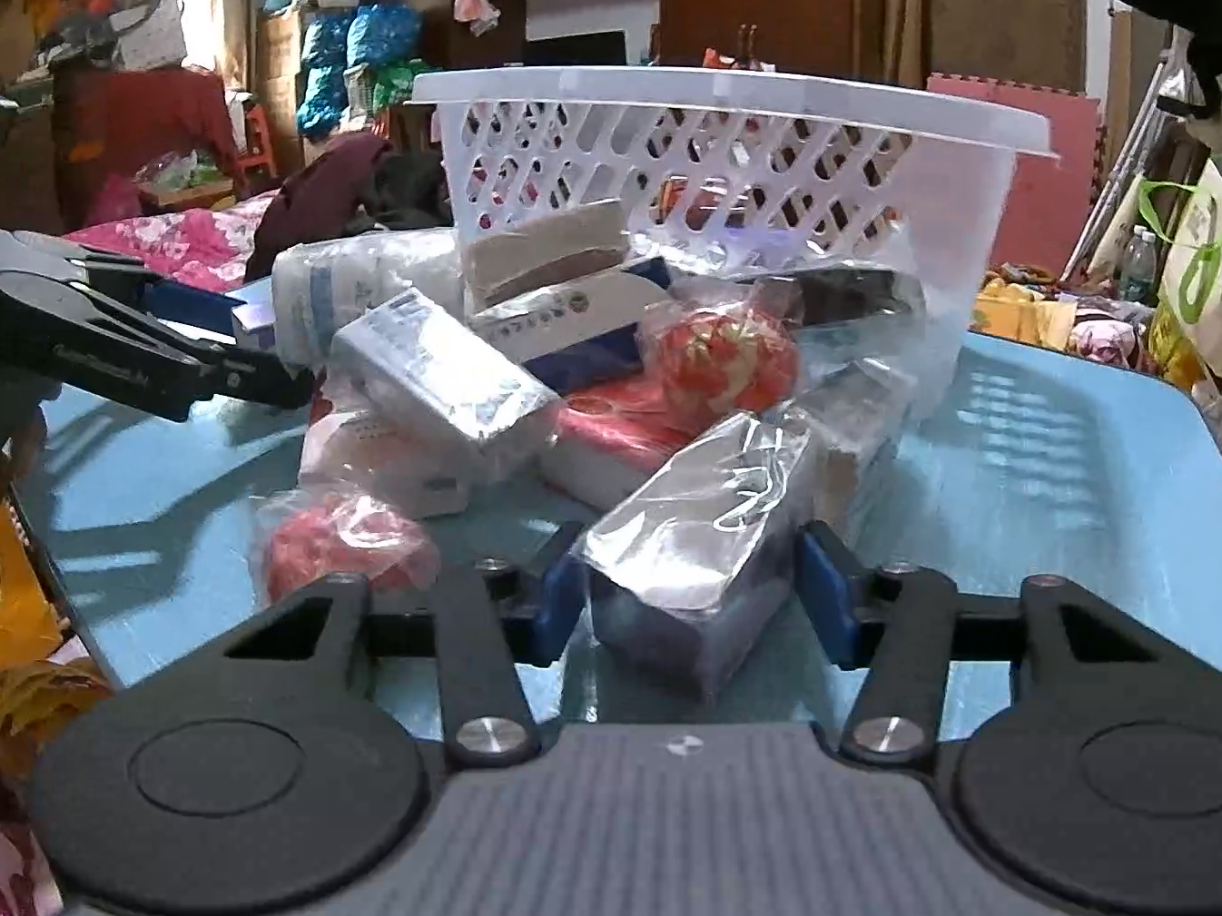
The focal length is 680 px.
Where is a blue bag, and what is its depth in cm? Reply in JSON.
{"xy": [387, 29], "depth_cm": 272.4}
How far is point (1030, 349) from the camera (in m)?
0.355
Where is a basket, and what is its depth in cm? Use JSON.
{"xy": [735, 169], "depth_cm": 23.5}
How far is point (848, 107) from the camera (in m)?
0.202
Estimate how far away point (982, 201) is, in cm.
21.3
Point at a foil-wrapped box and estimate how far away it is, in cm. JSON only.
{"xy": [690, 562], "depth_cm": 11.4}
